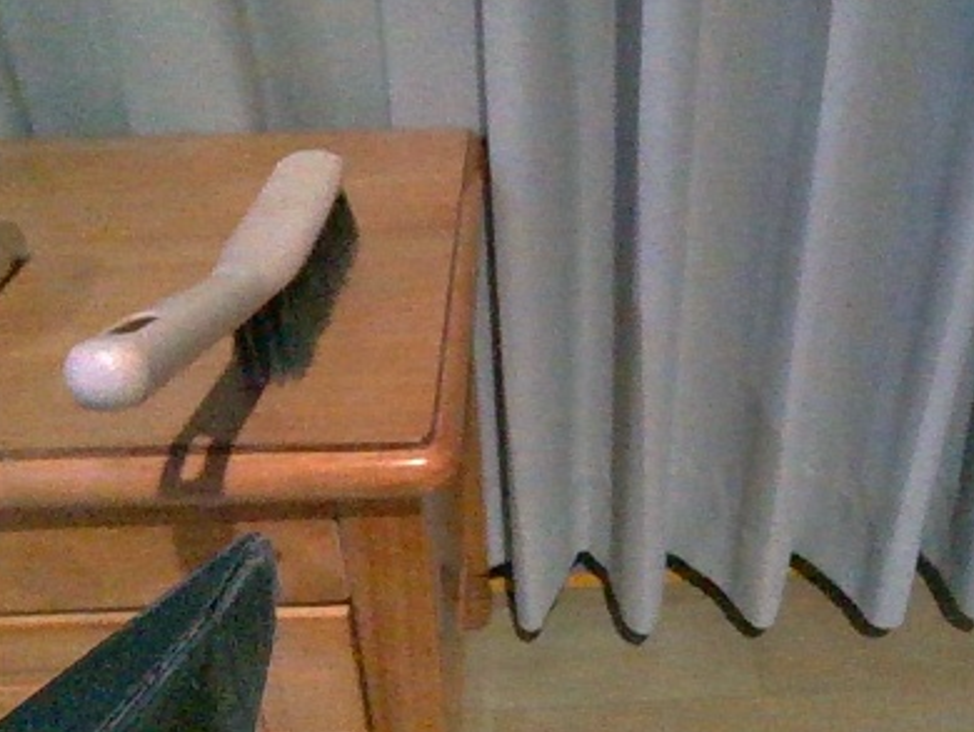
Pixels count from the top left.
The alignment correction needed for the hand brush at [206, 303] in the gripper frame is 144 mm left and 92 mm down.
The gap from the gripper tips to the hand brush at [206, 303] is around 289 mm.
